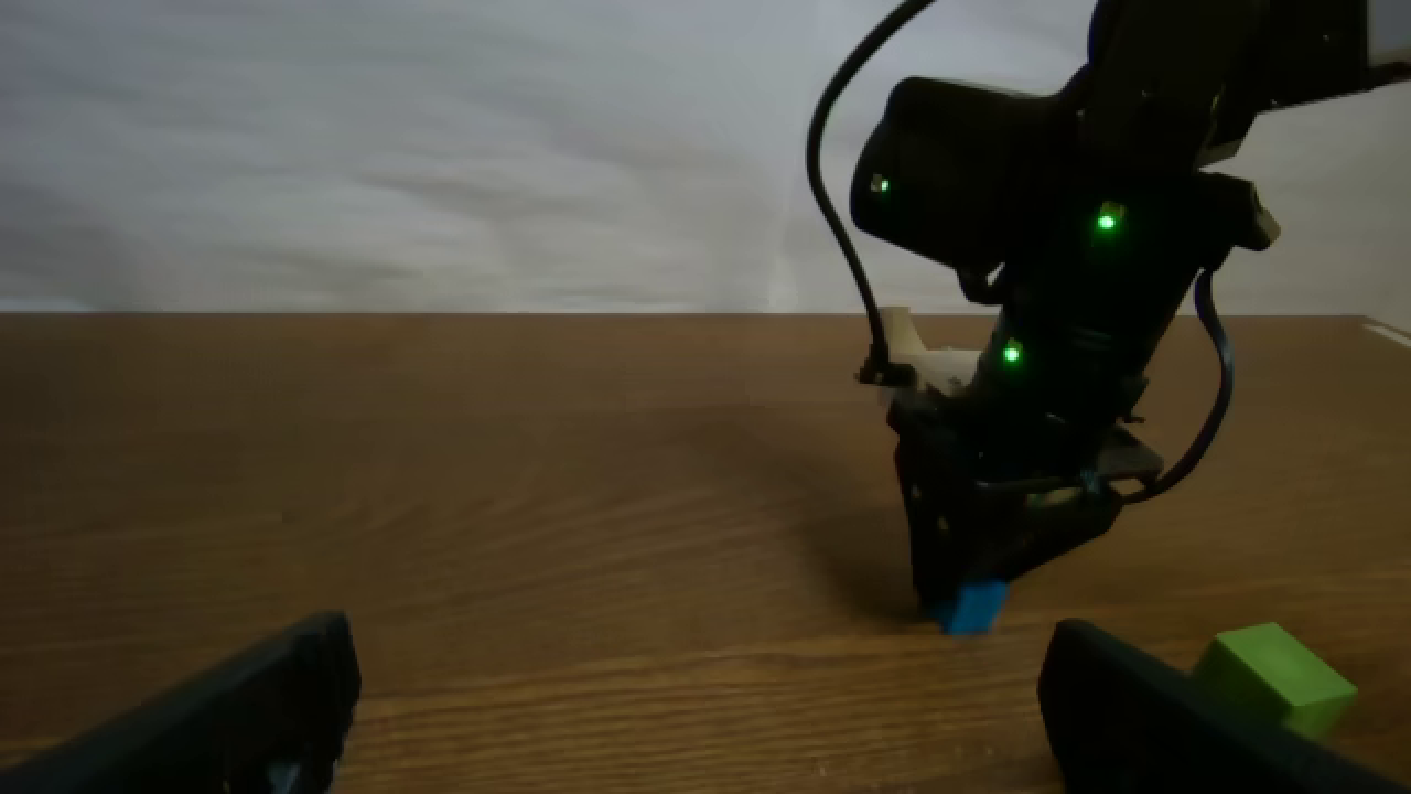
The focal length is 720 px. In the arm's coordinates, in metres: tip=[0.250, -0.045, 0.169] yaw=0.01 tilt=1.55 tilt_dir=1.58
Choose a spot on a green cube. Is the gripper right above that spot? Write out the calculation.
Green cube: pixel (1257, 671)
Spot straight below the gripper: below the picture
Error right in the picture ≈ 0.148 m
Error up in the picture ≈ 0.069 m
Picture right, in the arm's axes = (cos(yaw), sin(yaw)) = (cos(0.01), sin(0.01)) = (1.000, 0.010)
Picture up, in the arm's axes = (-sin(yaw), cos(yaw)) = (-0.010, 1.000)
Move = error right · picture right + error up · picture up = 0.148 · (1.000, 0.010) + 0.069 · (-0.010, 1.000) = (0.147, 0.070) m
New position = tip + move = (0.250, -0.045) + (0.147, 0.070) = (0.397, 0.025) m
Distance to move = √(0.147² + 0.070²) = 0.163 m
Lined up (within 0.02 m)? 0.163 ≥ 0.02, so no
